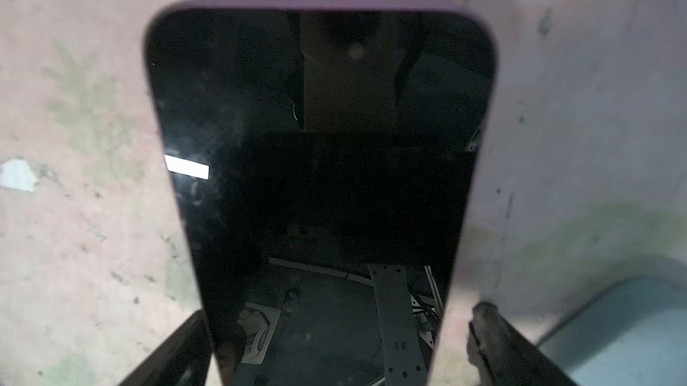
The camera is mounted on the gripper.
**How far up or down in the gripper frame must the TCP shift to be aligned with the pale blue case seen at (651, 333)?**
0.1 cm down

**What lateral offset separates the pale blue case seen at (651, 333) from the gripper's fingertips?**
10.2 cm right

